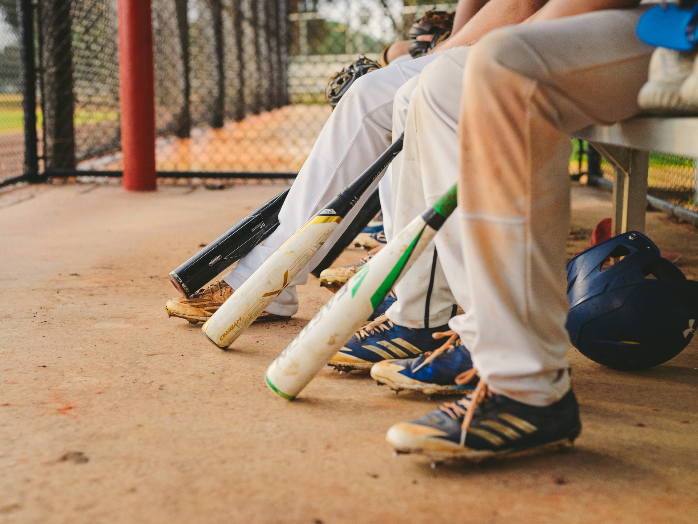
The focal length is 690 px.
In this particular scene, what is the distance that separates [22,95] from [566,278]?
4426 millimetres

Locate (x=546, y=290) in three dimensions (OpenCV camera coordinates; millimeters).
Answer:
(339, 49, 1184)

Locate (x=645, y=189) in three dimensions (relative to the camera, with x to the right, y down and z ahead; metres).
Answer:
(0.97, -0.24, 2.27)

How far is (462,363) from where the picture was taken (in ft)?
5.06

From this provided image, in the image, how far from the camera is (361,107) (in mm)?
2053

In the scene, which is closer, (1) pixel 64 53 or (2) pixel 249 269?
(2) pixel 249 269

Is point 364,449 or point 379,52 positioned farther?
point 379,52

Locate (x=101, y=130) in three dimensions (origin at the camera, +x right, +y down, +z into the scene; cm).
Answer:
(-245, -130, 678)

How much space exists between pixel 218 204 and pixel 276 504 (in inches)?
138

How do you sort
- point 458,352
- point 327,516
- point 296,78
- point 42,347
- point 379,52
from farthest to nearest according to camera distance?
point 296,78 → point 379,52 → point 42,347 → point 458,352 → point 327,516

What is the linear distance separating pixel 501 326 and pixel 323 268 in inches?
41.7

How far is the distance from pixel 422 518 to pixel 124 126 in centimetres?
424

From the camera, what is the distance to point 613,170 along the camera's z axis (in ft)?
8.20

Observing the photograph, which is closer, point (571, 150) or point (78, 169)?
point (571, 150)

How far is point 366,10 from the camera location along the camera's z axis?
7.46m

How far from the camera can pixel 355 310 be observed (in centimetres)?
143

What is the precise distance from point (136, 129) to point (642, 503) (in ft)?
14.1

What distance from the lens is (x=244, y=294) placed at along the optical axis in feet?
5.90

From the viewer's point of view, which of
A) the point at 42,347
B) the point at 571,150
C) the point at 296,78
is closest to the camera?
the point at 571,150

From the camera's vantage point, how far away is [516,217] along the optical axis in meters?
1.17

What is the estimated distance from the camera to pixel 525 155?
3.84 ft

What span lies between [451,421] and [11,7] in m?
5.99

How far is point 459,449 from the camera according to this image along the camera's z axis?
1197mm
